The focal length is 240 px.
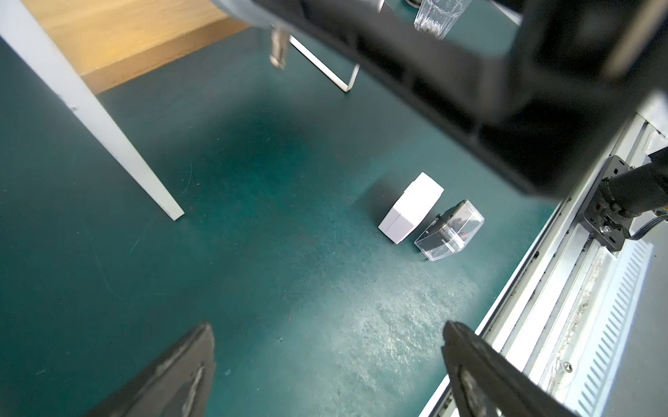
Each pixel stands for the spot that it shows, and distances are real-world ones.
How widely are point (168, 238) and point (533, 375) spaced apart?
0.411 m

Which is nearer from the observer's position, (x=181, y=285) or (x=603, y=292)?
(x=181, y=285)

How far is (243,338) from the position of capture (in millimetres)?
222

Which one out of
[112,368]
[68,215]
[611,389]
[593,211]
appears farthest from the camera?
[593,211]

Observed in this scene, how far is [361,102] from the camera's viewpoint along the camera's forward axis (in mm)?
360

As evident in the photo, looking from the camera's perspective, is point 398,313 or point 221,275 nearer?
point 221,275

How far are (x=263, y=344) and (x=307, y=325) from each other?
1.72 inches

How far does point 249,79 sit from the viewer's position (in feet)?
1.069

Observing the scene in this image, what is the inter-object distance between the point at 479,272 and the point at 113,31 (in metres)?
0.388

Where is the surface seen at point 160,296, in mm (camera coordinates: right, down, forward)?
(-160, 76, 218)

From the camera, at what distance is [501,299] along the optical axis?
299 millimetres

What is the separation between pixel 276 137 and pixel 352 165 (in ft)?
0.348

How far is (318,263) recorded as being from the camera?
0.262m

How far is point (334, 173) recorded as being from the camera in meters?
0.306

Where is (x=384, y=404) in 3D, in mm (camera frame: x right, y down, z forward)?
(48, 175, 231)

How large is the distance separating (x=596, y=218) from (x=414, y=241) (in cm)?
30.8

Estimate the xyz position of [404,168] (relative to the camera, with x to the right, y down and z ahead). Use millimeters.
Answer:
(100, -53, 335)

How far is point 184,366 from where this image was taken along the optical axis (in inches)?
3.09

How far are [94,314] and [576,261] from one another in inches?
22.74

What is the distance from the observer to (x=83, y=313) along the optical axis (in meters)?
0.202

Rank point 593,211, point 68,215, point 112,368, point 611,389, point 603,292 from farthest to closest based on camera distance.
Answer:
point 593,211 → point 603,292 → point 611,389 → point 68,215 → point 112,368

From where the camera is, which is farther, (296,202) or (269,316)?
(296,202)

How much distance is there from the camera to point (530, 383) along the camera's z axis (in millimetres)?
64
